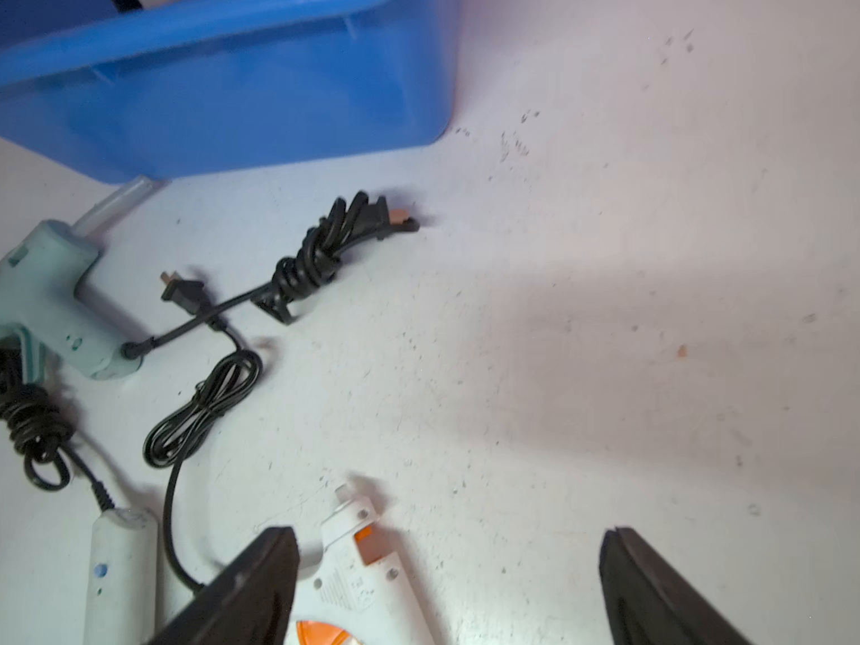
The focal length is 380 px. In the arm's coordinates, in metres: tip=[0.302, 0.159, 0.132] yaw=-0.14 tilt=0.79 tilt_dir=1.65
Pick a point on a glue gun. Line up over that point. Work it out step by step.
Glue gun: pixel (23, 304)
Going straight down, the gripper lands at: (504, 503)
Gap right in the picture: about -0.370 m
Gap up in the picture: about 0.126 m
Picture right, in the arm's axes = (cos(yaw), sin(yaw)) = (cos(-0.14), sin(-0.14)) = (0.990, -0.140)
Picture up, in the arm's axes = (-sin(yaw), cos(yaw)) = (0.140, 0.990)
Move = gap right * picture right + gap up * picture up = -0.370 * (0.990, -0.140) + 0.126 * (0.140, 0.990) = (-0.349, 0.177) m
Target = tip + move = (0.302, 0.159) + (-0.349, 0.177) = (-0.047, 0.336) m
Length of the move = sqrt((-0.349)^2 + 0.177^2) = 0.391 m
Lined up before moving (within 0.02 m)? 0.391 >= 0.02, so no
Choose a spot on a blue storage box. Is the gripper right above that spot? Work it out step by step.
Blue storage box: pixel (188, 87)
Going straight down, the gripper lands at: (504, 503)
Gap right in the picture: about -0.174 m
Gap up in the picture: about 0.218 m
Picture right, in the arm's axes = (cos(yaw), sin(yaw)) = (cos(-0.14), sin(-0.14)) = (0.990, -0.140)
Picture up, in the arm's axes = (-sin(yaw), cos(yaw)) = (0.140, 0.990)
Move = gap right * picture right + gap up * picture up = -0.174 * (0.990, -0.140) + 0.218 * (0.140, 0.990) = (-0.142, 0.240) m
Target = tip + move = (0.302, 0.159) + (-0.142, 0.240) = (0.160, 0.399) m
Length of the move = sqrt((-0.142)^2 + 0.240^2) = 0.279 m
Lined up (within 0.02 m)? 0.279 >= 0.02, so no
